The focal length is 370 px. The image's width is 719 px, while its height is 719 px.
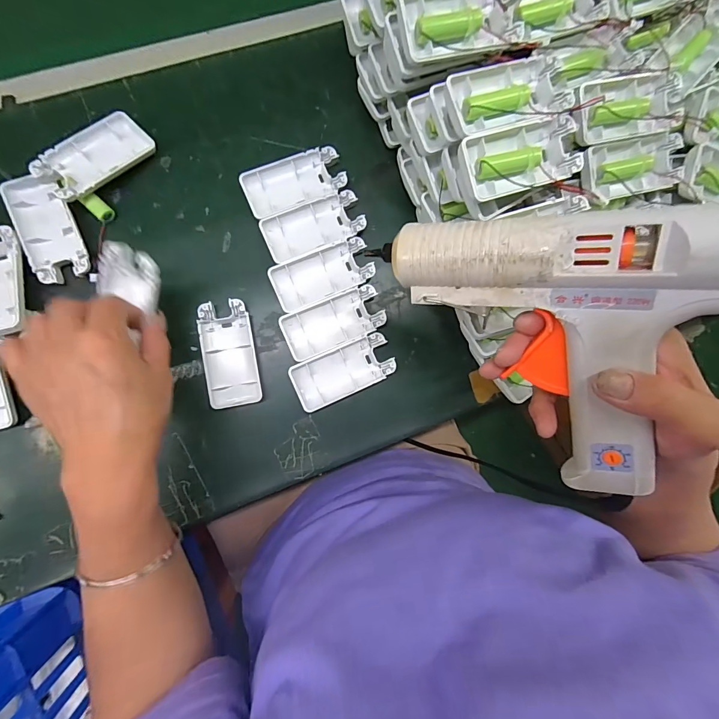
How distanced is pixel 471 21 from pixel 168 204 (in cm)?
28.7

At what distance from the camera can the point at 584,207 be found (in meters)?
0.298

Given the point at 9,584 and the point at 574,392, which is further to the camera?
the point at 9,584

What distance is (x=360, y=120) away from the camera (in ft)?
1.220

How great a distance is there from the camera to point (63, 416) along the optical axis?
0.220 m

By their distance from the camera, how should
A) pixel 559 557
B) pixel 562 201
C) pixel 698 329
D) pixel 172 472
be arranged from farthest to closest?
1. pixel 698 329
2. pixel 172 472
3. pixel 562 201
4. pixel 559 557

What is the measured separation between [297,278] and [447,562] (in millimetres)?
263

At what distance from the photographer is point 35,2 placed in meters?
0.365

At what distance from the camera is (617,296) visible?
18.5 cm

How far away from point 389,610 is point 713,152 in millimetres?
444

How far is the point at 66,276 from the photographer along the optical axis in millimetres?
332

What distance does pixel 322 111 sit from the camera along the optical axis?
0.369 m

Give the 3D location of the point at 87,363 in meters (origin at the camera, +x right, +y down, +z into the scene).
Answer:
(-0.160, 0.002, 0.220)

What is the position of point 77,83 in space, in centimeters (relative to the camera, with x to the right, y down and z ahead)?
(-25.9, -25.3, 34.3)

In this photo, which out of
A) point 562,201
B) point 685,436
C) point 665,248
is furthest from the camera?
point 562,201

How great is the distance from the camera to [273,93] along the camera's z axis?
0.362 metres

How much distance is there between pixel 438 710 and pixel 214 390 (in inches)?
10.48

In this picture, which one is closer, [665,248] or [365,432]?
[665,248]

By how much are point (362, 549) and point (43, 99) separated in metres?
0.470

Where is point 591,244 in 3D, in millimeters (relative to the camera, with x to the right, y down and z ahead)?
(113, -56, 182)

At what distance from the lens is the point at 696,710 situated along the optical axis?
149 millimetres

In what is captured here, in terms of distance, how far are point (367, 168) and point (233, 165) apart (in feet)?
0.423

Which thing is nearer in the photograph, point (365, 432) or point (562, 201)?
point (562, 201)
